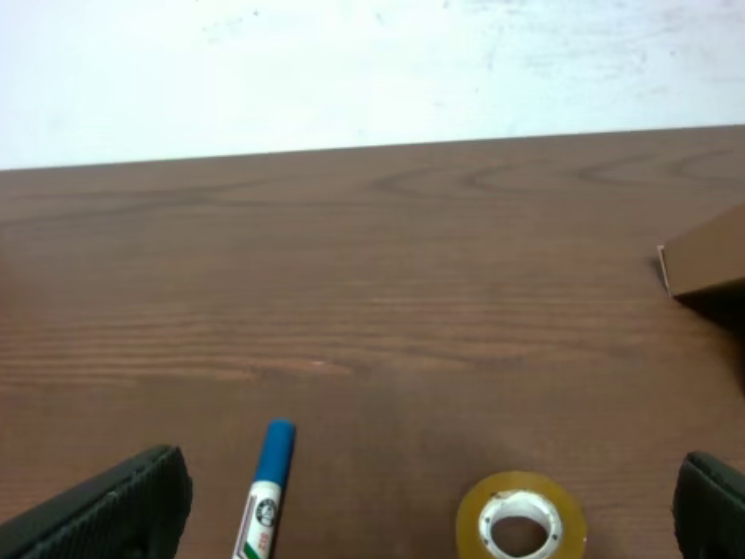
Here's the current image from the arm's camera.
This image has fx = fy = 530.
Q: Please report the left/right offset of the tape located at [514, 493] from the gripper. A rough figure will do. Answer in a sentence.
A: The left/right displacement of the tape located at [514, 493] relative to the tool tip is 4 cm to the right.
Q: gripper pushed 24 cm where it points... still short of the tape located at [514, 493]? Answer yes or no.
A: No
